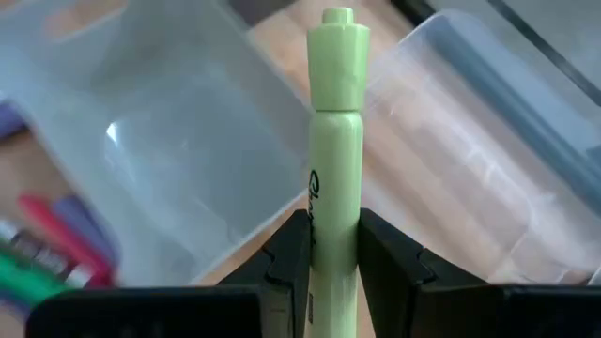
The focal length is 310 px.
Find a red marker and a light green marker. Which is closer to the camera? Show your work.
Red marker: at (32, 203), depth ≈ 21.7 cm
Light green marker: at (339, 38), depth ≈ 7.9 cm
Compare the depths: 7.9 < 21.7
Answer: light green marker
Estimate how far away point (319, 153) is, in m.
0.085
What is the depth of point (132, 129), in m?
0.244
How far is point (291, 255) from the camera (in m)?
0.071
